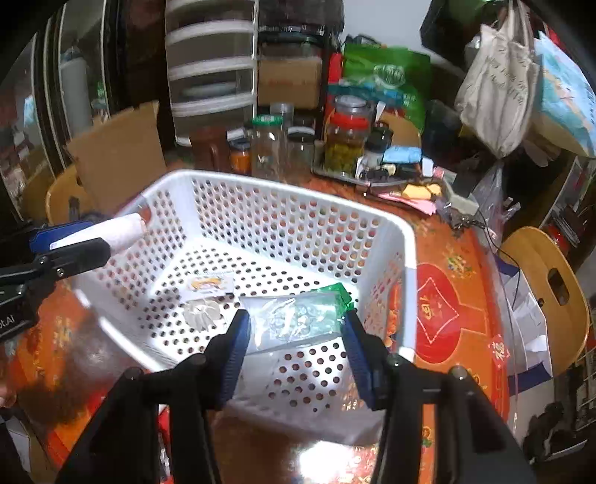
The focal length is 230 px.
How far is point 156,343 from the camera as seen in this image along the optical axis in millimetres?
220

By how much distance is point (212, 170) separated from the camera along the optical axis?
0.451 meters

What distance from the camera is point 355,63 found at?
0.667m

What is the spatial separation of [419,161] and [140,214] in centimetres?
54.4

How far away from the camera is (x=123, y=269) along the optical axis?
215 mm

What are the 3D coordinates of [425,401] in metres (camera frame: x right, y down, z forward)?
(0.049, 0.055, 0.062)

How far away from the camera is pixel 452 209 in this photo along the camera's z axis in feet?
1.427

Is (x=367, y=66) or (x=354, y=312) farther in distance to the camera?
(x=367, y=66)

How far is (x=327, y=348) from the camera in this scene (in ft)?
0.780

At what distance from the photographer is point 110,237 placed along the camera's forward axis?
11.2 centimetres

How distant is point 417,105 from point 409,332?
945 millimetres

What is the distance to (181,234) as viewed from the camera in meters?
0.307

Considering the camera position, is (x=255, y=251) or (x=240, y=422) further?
(x=255, y=251)

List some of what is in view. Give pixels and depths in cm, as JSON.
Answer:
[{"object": "small printed packet", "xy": [209, 283], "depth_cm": 27.4}, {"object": "basket", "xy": [406, 238], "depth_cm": 19.6}]

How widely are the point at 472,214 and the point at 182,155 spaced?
80.7 centimetres

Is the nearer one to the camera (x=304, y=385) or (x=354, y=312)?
(x=354, y=312)

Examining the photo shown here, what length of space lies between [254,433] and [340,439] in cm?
12.9

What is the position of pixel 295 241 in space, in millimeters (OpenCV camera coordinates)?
(-1, -17, 287)
